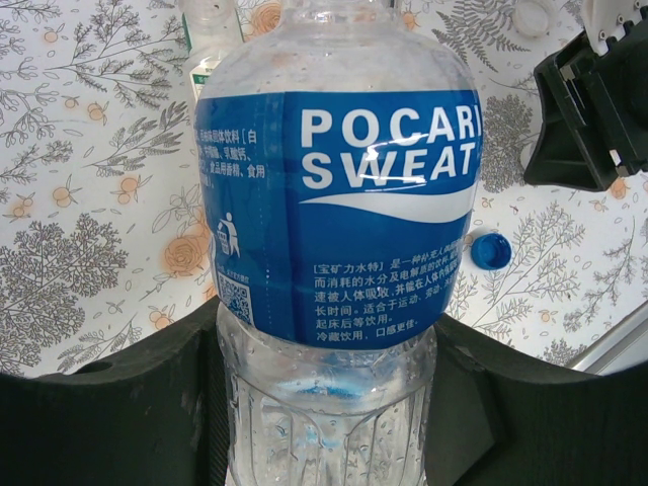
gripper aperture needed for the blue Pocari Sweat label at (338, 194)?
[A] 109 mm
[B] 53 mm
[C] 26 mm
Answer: B
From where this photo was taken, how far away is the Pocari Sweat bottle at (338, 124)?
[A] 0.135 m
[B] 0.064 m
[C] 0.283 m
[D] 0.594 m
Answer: B
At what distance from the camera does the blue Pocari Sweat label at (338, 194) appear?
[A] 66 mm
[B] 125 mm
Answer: A
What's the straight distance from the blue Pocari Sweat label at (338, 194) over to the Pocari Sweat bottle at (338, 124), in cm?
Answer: 1.1 cm
